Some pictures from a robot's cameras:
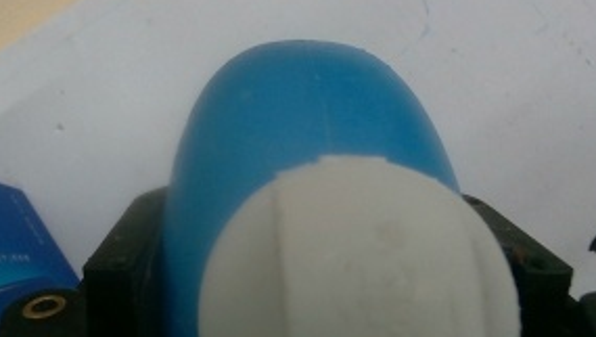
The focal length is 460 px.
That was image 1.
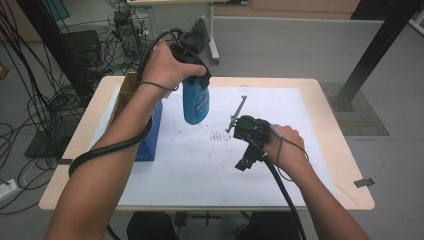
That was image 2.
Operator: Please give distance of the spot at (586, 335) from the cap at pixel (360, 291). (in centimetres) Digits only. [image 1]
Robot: 3.8
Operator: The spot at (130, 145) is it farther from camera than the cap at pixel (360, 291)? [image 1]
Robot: yes
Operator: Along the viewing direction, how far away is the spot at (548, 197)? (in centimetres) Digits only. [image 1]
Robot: 38.3
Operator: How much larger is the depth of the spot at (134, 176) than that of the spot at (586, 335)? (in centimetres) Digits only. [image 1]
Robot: 30.3
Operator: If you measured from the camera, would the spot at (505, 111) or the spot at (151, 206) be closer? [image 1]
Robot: spot at (151, 206)
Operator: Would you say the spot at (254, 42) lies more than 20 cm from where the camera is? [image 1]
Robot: yes
